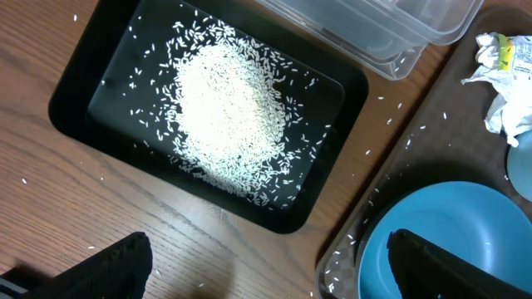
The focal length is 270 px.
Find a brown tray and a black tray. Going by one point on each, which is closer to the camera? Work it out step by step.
Brown tray: at (453, 152), depth ≈ 31.9 cm
Black tray: at (104, 129), depth ≈ 29.0 cm
Compare the depths: 29.0 < 31.9
Closer to the camera: black tray
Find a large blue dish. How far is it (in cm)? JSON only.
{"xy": [457, 213], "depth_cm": 31.5}
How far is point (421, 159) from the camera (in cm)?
31.6
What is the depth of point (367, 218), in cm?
31.5
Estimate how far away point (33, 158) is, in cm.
28.8
